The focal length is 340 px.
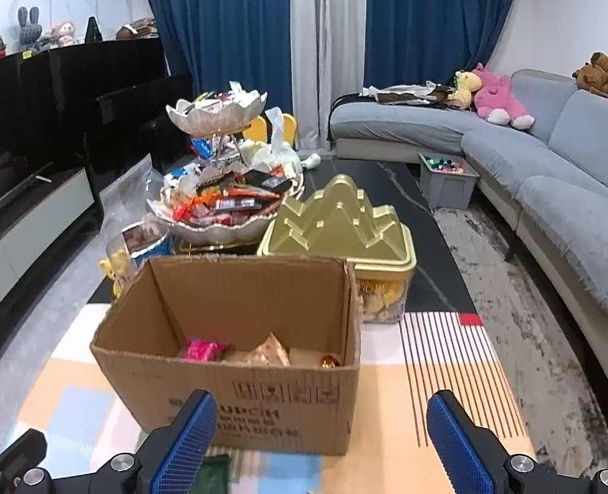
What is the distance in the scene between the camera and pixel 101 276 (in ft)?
4.37

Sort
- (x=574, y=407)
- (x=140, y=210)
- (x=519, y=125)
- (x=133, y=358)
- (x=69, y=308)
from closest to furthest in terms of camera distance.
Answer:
(x=133, y=358) < (x=140, y=210) < (x=574, y=407) < (x=69, y=308) < (x=519, y=125)

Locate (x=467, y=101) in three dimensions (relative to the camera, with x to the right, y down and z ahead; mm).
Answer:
(1145, -1102, 2099)

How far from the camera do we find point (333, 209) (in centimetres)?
42.2

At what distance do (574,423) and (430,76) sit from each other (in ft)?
8.30

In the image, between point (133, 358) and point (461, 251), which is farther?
point (461, 251)

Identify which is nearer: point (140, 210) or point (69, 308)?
point (140, 210)

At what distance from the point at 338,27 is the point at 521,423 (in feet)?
8.78

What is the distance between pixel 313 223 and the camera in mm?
437

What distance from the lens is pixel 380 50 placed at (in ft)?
7.42

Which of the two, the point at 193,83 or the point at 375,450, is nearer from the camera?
the point at 375,450

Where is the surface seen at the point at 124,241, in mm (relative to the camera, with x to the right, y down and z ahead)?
(-274, -17, 469)

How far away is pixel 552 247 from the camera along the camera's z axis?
0.92 m

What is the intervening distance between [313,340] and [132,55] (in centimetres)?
254.4

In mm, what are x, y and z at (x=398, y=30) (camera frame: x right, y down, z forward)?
(677, -1705, 2160)

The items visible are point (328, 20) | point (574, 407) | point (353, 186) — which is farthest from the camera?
point (328, 20)

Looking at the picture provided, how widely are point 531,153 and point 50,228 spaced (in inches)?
88.32

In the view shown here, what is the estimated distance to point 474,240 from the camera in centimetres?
141.4

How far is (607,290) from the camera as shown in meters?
0.60

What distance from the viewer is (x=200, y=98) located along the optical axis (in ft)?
2.06

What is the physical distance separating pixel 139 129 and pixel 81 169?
0.50 m

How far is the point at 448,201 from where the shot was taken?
1660mm

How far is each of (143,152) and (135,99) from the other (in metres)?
0.37
